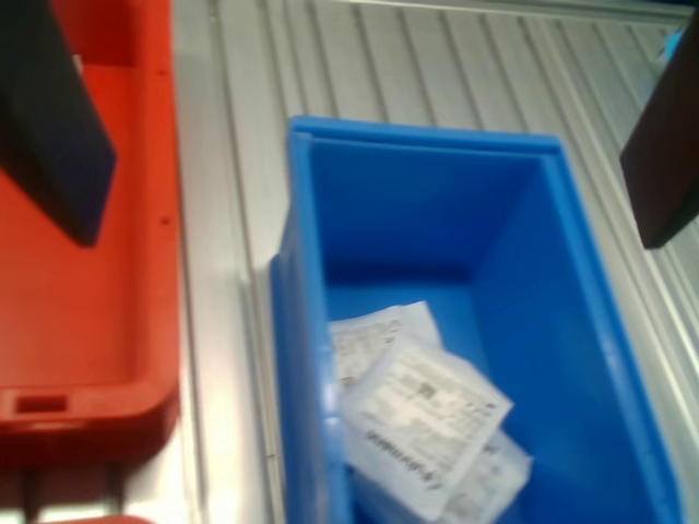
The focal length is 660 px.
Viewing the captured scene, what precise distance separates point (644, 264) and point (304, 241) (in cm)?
31.4

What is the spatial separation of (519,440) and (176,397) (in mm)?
194

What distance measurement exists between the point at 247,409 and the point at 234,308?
64 millimetres

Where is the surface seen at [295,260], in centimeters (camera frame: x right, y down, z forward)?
(-2.8, 0.3, 33.8)

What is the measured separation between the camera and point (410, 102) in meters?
0.533

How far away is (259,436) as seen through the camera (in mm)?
372

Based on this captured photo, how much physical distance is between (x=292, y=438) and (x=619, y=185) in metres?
0.344

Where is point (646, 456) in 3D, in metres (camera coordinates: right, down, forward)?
(0.126, 0.086, 0.287)

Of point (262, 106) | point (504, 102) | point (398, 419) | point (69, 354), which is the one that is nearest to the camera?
point (398, 419)

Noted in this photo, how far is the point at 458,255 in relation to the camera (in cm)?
43.8

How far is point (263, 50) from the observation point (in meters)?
0.525

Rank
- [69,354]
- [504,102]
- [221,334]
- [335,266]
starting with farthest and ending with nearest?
[504,102] > [335,266] > [221,334] > [69,354]

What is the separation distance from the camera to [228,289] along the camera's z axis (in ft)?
1.356

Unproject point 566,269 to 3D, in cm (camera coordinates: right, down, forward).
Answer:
(10.9, 0.7, 33.8)

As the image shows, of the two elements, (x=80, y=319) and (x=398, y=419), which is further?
(x=80, y=319)

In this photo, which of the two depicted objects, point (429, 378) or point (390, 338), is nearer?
point (429, 378)

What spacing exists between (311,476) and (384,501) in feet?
0.170

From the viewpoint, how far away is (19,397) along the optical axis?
27.9 centimetres

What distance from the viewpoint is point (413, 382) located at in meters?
0.347

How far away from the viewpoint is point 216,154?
464 mm

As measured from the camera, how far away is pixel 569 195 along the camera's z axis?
0.350 m

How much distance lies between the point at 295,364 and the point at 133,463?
0.101 metres

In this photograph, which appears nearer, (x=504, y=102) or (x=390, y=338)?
(x=390, y=338)
